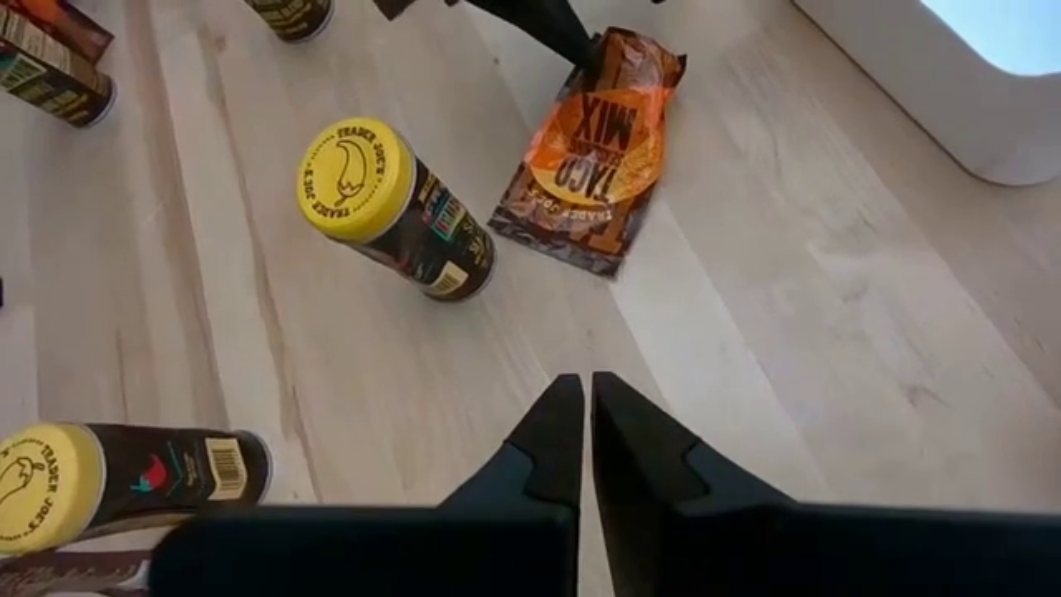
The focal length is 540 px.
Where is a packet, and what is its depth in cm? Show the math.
Position in the image: (569, 213)
Endpoints: (549, 254), (655, 42)
Apparent size = √((655 − 549)² + (254 − 42)²) = 237 px
True size ≈ 12.1 cm
Depth = focal length × true size ÷ apparent size = 540 × 12.1 ÷ 237 = 27.6 cm
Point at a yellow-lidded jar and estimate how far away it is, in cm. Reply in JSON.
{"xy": [377, 204], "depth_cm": 19.5}
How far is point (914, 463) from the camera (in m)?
0.221
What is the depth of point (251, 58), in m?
0.396
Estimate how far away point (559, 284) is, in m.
0.284
